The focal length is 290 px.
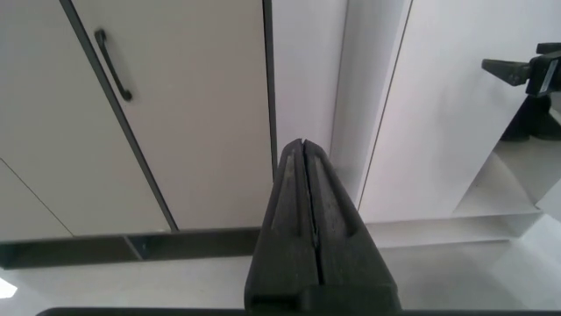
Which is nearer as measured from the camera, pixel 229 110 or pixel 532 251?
pixel 229 110

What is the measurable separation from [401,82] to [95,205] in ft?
2.079

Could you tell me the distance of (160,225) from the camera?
65.7cm

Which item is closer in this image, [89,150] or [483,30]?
[483,30]

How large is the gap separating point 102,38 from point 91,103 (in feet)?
0.377

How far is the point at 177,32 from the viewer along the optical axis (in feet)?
1.234

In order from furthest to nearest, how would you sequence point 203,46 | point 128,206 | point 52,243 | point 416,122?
point 52,243
point 128,206
point 416,122
point 203,46

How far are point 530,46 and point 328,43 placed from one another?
1.108 ft

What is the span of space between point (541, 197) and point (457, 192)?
0.817 ft

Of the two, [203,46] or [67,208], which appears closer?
[203,46]

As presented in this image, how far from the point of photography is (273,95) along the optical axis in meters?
0.438

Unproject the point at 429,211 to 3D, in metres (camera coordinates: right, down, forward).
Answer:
(0.359, 0.115, 0.677)

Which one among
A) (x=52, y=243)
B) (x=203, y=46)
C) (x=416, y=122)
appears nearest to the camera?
(x=203, y=46)

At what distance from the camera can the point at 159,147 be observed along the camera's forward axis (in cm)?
50.3

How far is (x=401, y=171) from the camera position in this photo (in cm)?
57.9

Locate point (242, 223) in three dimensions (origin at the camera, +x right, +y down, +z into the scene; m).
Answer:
(-0.081, 0.139, 0.662)

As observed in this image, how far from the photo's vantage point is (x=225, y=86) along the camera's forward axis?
1.401ft

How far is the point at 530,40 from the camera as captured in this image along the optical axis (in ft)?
1.345

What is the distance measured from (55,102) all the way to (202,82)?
23.4 cm

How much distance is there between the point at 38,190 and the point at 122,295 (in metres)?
0.319

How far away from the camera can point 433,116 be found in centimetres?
48.9

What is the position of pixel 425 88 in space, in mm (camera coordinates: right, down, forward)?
(232, -116, 450)

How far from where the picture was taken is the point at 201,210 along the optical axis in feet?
2.048
